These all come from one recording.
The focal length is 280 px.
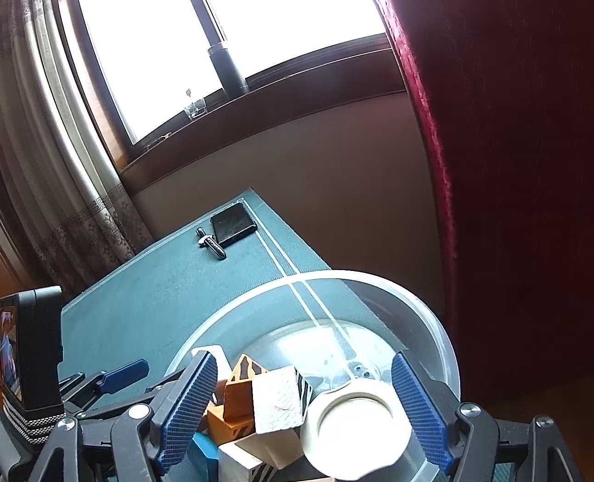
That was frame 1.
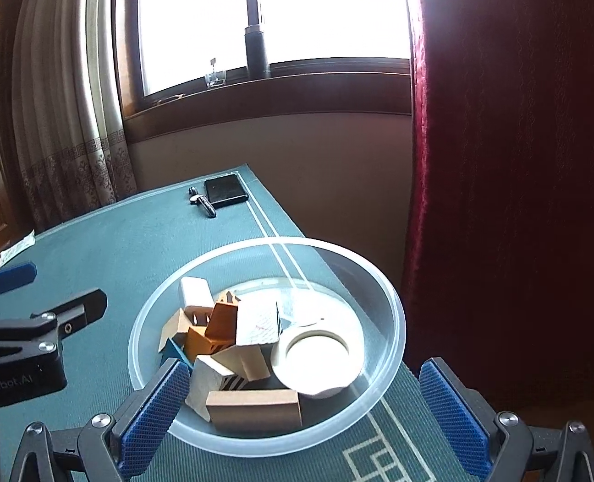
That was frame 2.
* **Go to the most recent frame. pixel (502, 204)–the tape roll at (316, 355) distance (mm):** 427
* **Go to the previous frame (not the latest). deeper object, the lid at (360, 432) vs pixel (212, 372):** lid at (360, 432)
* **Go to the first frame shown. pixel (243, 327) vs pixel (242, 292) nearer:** pixel (243, 327)
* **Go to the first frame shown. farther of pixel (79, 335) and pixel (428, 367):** pixel (79, 335)
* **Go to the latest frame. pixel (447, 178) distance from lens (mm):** 434
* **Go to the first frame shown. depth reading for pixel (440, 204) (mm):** 503
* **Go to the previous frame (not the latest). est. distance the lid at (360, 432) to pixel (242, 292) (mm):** 231
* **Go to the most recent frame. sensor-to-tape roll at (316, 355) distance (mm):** 188
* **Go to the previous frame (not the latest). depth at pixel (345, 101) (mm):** 614
